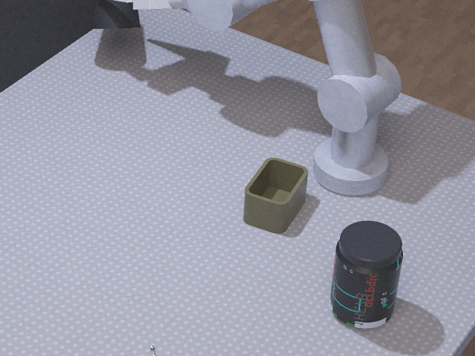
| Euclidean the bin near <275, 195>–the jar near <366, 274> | 30 centimetres. |
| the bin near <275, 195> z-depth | 184 centimetres. |
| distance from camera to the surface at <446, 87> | 345 centimetres. |
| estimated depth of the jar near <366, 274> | 157 centimetres. |
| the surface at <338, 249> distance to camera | 160 centimetres. |
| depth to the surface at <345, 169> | 184 centimetres. |
